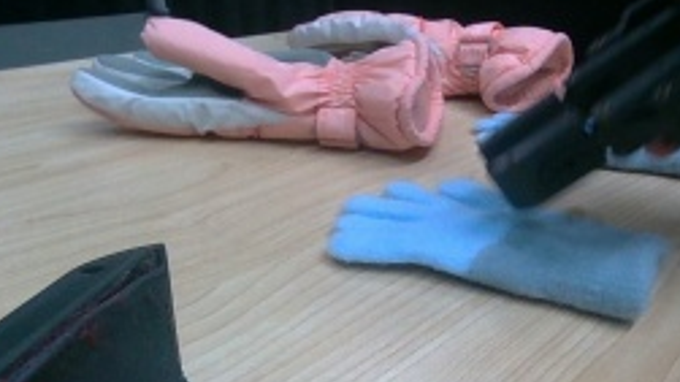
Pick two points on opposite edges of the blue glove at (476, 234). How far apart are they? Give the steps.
Real span ~ 13.4 cm
Edge pixels: (344, 207), (657, 273)
Span in the image = sqrt((657 - 344)**2 + (273 - 207)**2) = 320 px
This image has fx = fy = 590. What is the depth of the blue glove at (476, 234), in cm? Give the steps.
Depth = focal length * real span / span in the image = 590 * 13.4 / 320 = 24.7 cm
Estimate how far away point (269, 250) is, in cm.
24.5
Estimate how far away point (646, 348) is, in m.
0.207
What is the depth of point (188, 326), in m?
0.200
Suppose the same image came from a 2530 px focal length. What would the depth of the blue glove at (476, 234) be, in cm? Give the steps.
Depth = focal length * real span / span in the image = 2530 * 13.4 / 320 = 105.9 cm
